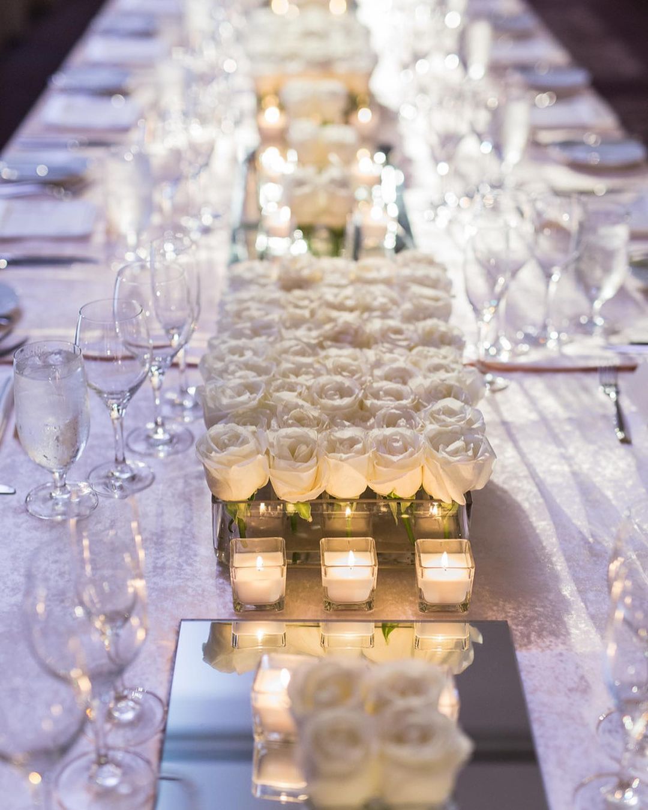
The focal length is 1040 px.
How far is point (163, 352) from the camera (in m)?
1.596
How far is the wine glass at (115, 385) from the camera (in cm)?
146.1
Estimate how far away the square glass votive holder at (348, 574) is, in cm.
126.1
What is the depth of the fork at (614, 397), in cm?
179.0
